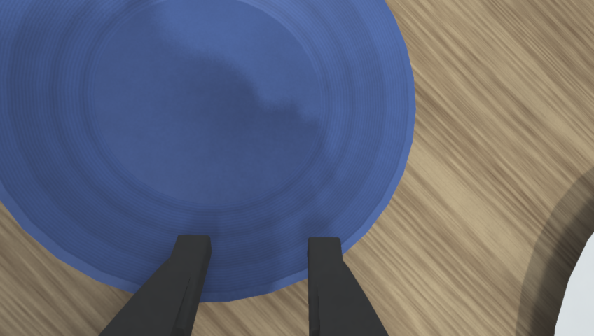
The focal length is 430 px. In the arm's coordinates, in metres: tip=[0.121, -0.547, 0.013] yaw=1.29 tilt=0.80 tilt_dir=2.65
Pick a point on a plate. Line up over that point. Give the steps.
Plate: at (201, 131)
Spot straight below the gripper: (253, 246)
Gap right in the image ~ -0.022 m
Gap up in the image ~ 0.046 m
Image right, in the arm's axes = (cos(yaw), sin(yaw)) = (cos(1.29), sin(1.29)) = (0.277, 0.961)
Image up, in the arm's axes = (-sin(yaw), cos(yaw)) = (-0.961, 0.277)
Move = gap right * image right + gap up * image up = -0.022 * (0.277, 0.961) + 0.046 * (-0.961, 0.277) = (-0.050, -0.008) m
New position = tip + move = (0.121, -0.547) + (-0.050, -0.008) = (0.071, -0.555) m
Length of the move = sqrt((-0.050)**2 + (-0.008)**2) = 0.051 m
Lined up before the move (within 0.02 m)? 0.051 >= 0.02, so no
